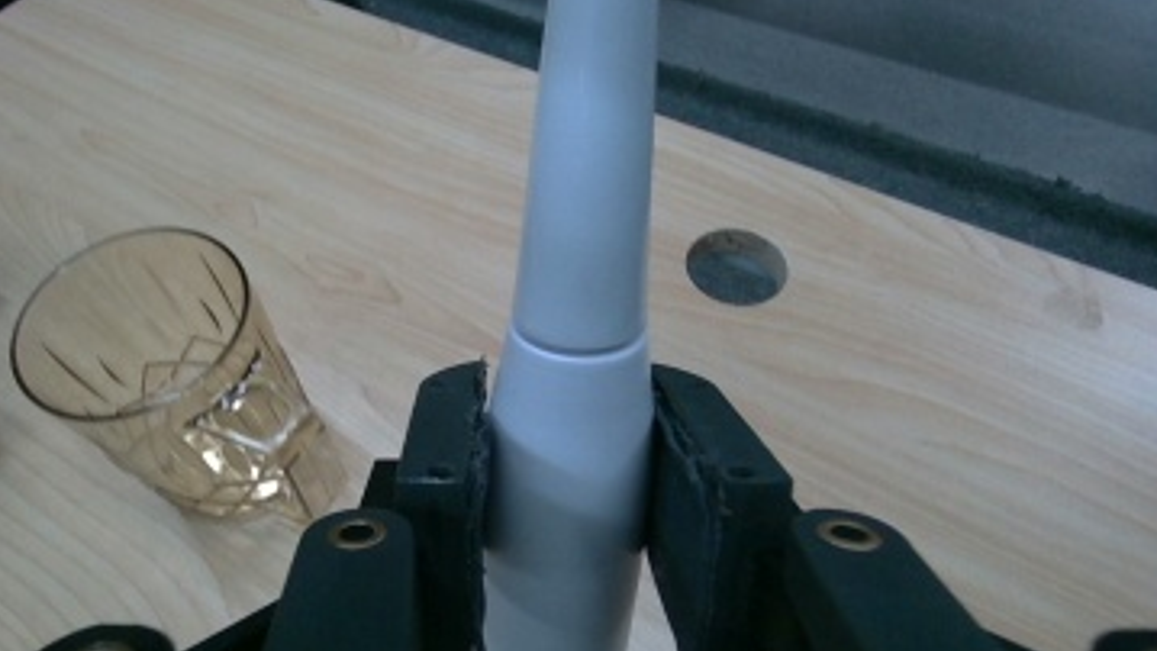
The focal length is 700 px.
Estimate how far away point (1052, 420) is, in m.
0.30
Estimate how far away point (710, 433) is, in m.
0.08
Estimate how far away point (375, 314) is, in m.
0.35
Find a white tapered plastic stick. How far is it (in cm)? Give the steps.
Pixel: (572, 410)
Edge pixels: (502, 374), (650, 379)
Size in the image = √((650 − 502)² + (379 − 374)²) = 148 px
Real size ≈ 1.8 cm
Distance = focal length × real size / size in the image = 700 × 1.8 / 148 = 8.5 cm
